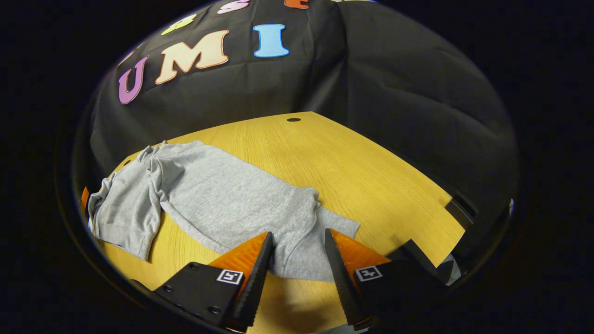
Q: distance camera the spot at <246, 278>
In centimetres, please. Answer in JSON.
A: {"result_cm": 6.4}
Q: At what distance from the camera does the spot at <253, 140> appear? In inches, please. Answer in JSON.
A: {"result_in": 15.8}
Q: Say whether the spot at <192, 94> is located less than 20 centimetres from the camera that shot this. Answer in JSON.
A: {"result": false}
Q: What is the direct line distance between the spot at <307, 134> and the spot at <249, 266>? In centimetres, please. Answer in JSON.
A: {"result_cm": 40.6}
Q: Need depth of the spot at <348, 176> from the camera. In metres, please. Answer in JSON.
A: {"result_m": 0.251}
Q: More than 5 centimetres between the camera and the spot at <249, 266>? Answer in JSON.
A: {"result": true}
